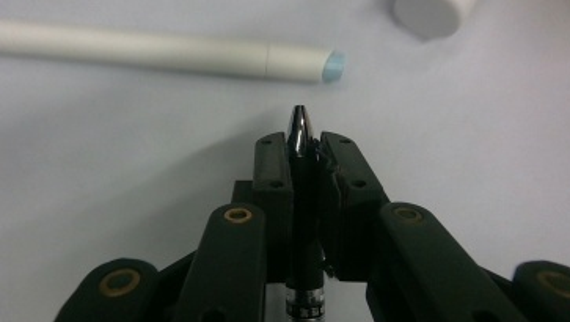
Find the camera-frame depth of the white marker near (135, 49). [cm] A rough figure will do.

About 12 centimetres

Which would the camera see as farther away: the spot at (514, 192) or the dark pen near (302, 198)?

The spot at (514, 192)

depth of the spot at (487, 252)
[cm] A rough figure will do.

About 13 centimetres

